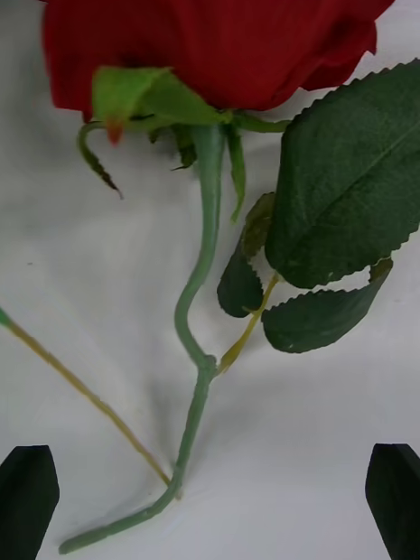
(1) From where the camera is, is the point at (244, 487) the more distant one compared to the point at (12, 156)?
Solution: yes
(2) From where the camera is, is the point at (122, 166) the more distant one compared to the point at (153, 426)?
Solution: no
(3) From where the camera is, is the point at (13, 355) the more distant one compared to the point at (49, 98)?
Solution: yes
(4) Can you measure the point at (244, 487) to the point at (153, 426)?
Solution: 2.4 inches
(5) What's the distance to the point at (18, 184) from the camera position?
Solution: 4.8 inches
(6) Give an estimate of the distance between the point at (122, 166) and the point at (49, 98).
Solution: 1.2 inches
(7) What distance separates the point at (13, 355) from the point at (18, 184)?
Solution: 2.8 inches
